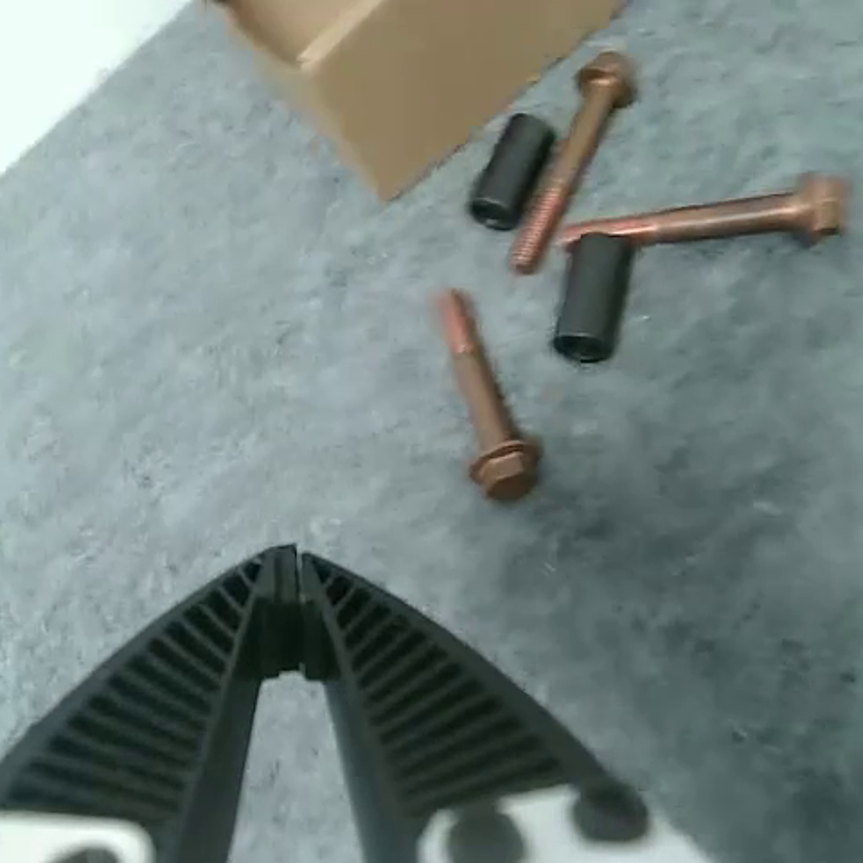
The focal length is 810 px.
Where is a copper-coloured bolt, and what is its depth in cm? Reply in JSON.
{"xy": [608, 85], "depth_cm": 25.9}
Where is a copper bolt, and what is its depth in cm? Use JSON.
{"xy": [504, 468], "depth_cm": 22.2}
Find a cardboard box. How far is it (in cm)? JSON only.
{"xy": [396, 80], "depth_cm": 26.2}
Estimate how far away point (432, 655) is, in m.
0.10
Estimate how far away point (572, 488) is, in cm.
22.6
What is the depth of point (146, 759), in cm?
8.6
